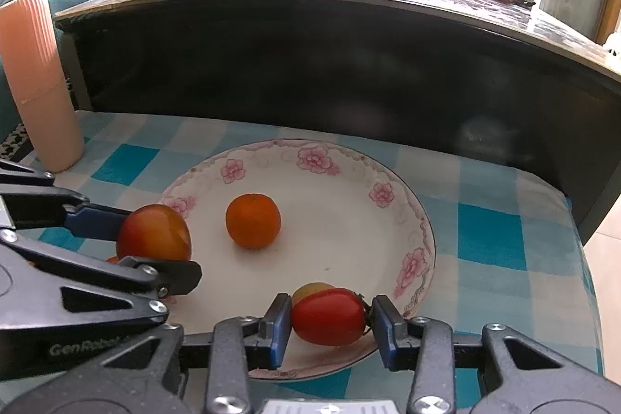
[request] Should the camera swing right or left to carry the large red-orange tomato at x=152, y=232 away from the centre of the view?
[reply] right
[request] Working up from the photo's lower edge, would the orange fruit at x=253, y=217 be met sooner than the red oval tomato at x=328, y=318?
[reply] no
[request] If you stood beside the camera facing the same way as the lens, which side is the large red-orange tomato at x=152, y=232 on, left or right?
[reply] left
